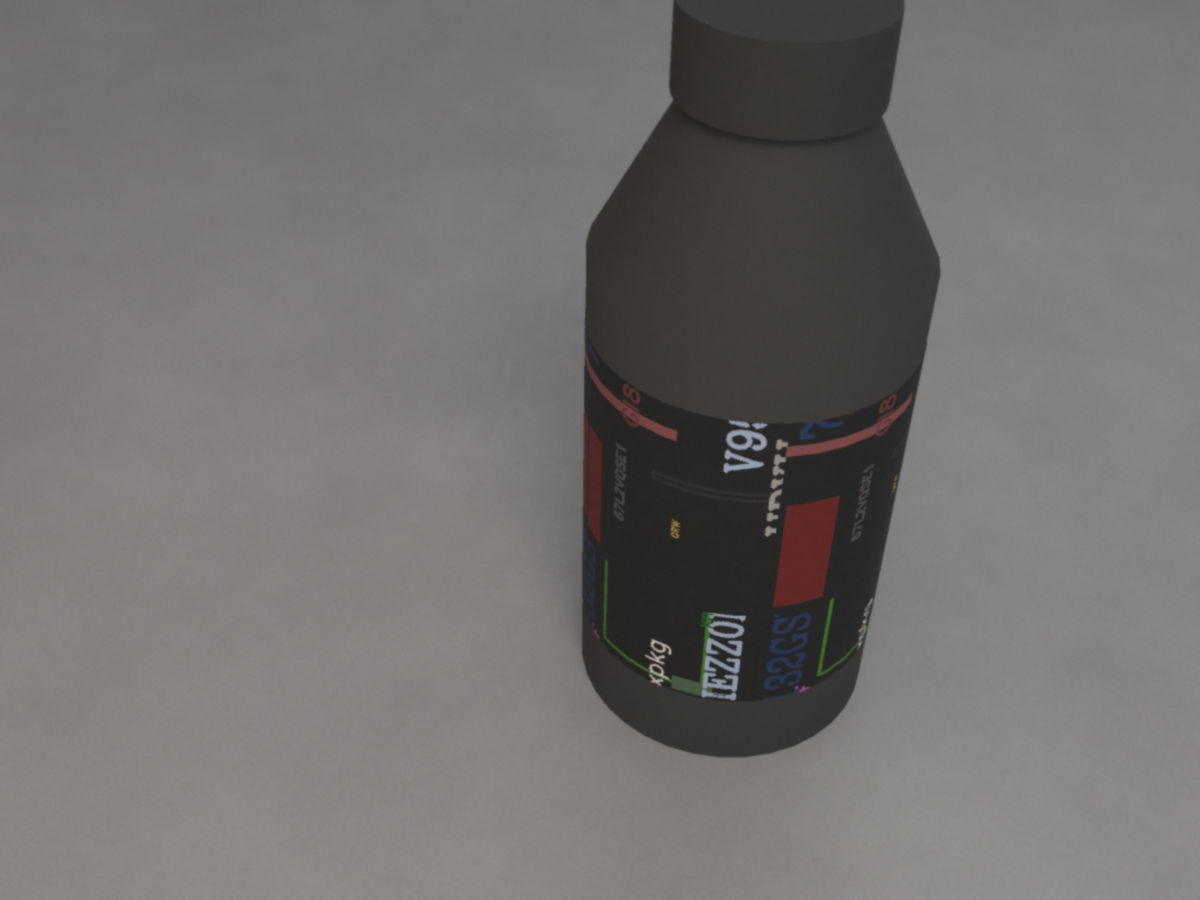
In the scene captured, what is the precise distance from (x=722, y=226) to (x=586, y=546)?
72 millimetres

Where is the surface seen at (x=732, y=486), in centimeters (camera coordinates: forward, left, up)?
(19.7, -1.9, -0.5)

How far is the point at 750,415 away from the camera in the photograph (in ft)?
0.618

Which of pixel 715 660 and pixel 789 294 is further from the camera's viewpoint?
pixel 715 660

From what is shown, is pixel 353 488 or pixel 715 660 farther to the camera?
pixel 353 488

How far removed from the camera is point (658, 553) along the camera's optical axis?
0.211 meters

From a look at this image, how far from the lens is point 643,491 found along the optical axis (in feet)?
0.674

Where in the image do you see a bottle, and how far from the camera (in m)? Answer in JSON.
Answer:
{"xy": [750, 377], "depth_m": 0.184}

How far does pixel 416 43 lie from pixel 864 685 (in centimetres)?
30.8

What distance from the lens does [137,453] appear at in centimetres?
29.7

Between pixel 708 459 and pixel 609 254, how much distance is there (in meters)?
0.032

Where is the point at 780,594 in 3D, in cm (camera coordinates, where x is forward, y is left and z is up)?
(21.1, -2.8, -2.2)

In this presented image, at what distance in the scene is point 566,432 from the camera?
12.02 inches

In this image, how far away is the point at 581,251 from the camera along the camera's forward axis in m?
0.365

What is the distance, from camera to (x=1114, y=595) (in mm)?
268

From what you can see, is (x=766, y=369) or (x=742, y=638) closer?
(x=766, y=369)

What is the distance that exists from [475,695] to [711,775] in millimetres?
45

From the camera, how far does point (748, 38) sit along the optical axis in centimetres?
16.7
